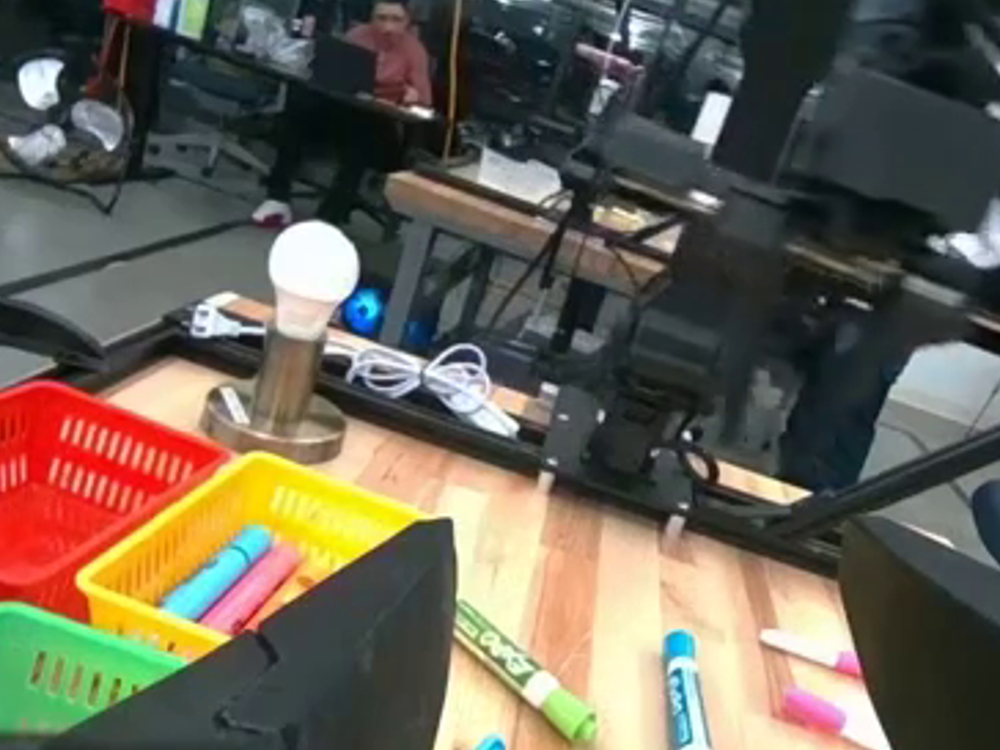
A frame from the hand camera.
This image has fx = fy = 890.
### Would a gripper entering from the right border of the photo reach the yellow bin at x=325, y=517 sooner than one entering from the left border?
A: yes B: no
B

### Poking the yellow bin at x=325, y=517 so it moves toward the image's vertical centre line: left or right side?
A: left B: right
A

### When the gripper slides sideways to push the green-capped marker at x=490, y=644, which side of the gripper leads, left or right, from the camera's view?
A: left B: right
A

